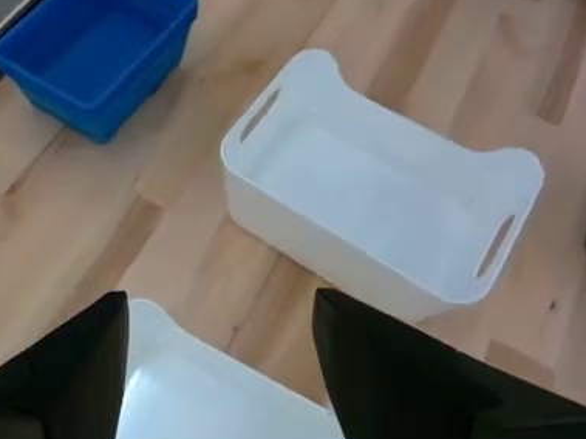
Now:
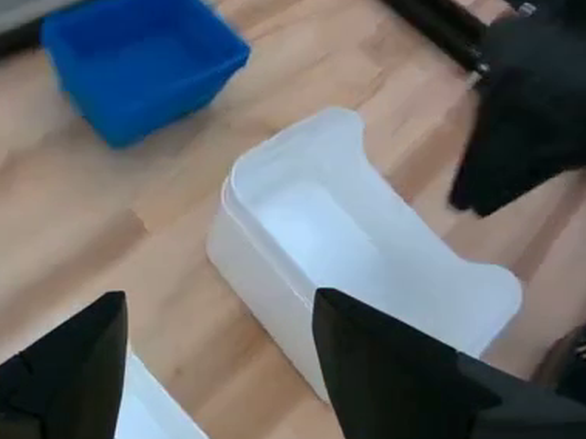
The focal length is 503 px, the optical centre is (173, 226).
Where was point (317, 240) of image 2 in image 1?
[329, 158]
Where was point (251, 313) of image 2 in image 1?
[284, 254]
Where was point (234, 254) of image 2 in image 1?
[248, 200]
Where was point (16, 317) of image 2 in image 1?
hidden
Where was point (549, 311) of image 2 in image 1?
out of view
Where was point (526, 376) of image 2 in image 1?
out of view
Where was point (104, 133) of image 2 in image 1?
[87, 131]
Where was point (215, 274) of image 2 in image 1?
[239, 226]
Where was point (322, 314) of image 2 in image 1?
on the gripper
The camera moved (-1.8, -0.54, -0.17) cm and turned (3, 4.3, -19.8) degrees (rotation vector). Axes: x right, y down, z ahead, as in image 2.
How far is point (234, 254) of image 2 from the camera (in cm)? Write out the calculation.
Same point in image 1: (248, 200)
Lens distortion: small
Corrected for the turn = (248, 200) rotated by (-3, -4.3, 19.8) degrees = (210, 246)
Disparity in x = 210 - 234 = -24 px
Pixels from centre = 210 - 173 = 37 px
Depth = (focal length * move right - pixels from centre * move ahead) / disparity = (503 * (-1.8) - 37 * (-0.17)) / (-24) = (-905.4 - (-6.29)) / (-24) = -899.11 / (-24) = 37.5 cm
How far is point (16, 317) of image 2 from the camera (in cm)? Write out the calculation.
Same point in image 1: hidden, so can't triangulate
Depth by eye ≈ 36.8 cm
